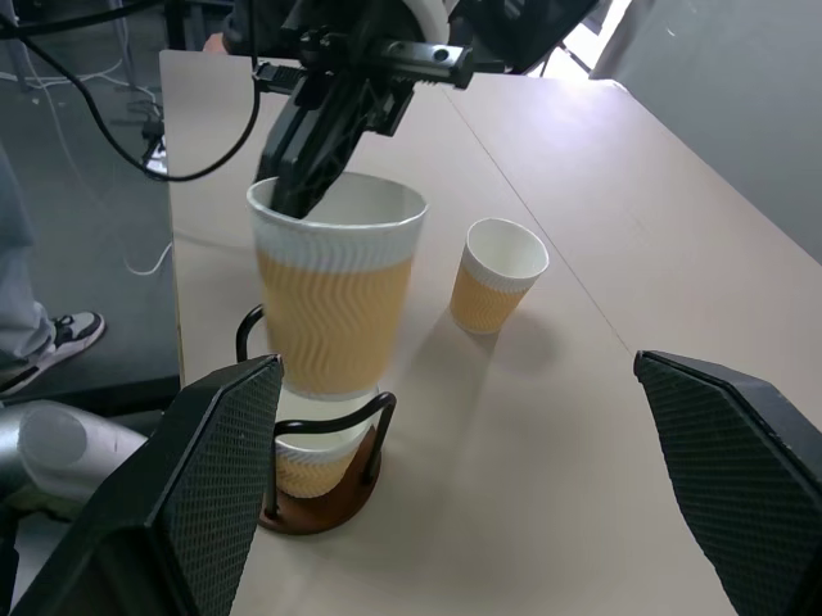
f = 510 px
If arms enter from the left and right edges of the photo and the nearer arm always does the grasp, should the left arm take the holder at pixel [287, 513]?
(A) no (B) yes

B

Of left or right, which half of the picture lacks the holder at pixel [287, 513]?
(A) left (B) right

B

